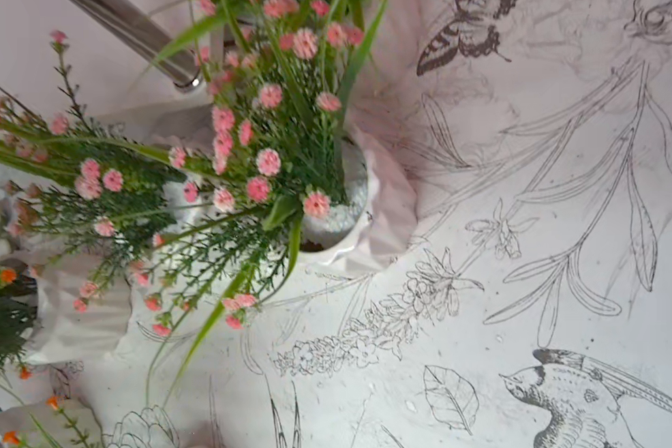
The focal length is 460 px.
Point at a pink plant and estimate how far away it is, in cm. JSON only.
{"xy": [268, 160], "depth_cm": 19.9}
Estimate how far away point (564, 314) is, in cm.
29.5
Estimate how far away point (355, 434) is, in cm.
34.0
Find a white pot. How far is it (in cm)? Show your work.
Position in the image: (73, 336)
Edge pixels: (37, 305), (129, 320)
Apparent size = √((129 − 37)² + (320 − 305)²) = 93 px
Physical size ≈ 7.7 cm
Distance = focal length × physical size / apparent size = 460 × 7.7 / 93 = 38.1 cm
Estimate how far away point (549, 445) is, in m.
0.292
